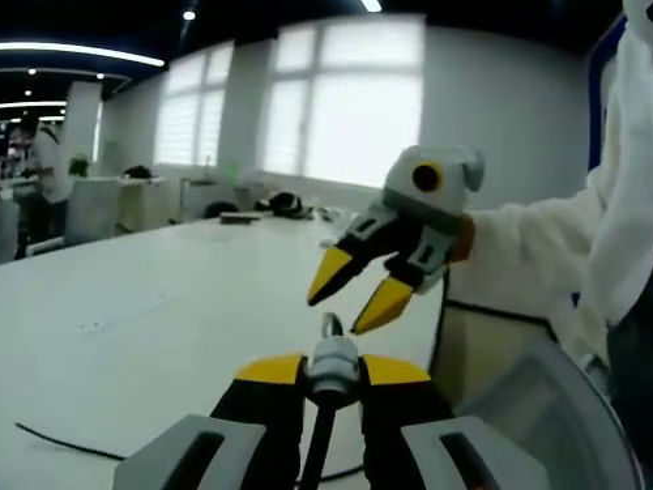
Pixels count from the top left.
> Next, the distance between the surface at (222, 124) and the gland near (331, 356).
Measured point to point, the surface at (222, 124) and the gland near (331, 356) are 3.50 meters apart.
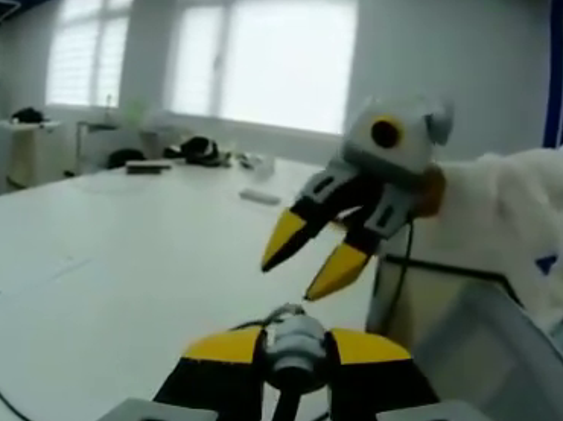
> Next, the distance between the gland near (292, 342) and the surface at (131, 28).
Measured point to point, the gland near (292, 342) and the surface at (131, 28) are 3.59 meters apart.
